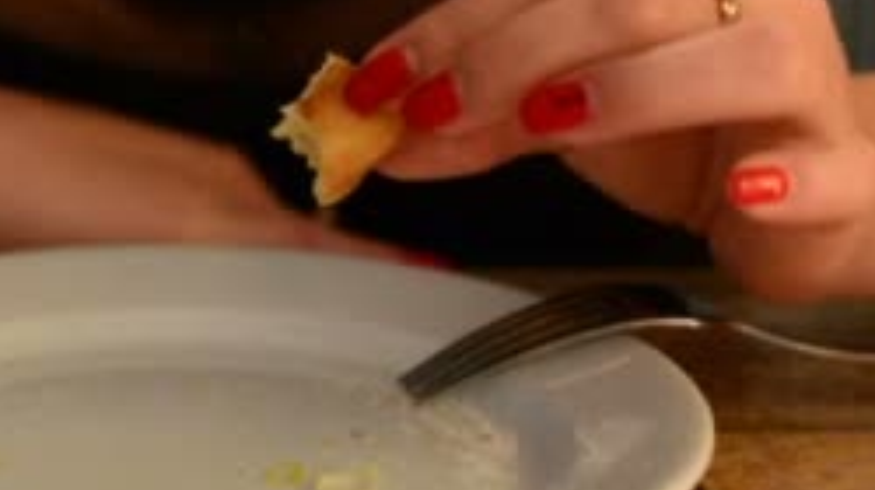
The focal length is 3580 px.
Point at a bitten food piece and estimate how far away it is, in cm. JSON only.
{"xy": [337, 131], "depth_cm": 86.2}
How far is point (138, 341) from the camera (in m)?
0.896
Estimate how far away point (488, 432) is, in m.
0.836
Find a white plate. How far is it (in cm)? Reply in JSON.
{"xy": [180, 435], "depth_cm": 83.6}
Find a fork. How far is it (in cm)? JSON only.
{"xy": [694, 313], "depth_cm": 87.7}
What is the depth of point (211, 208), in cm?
100.4
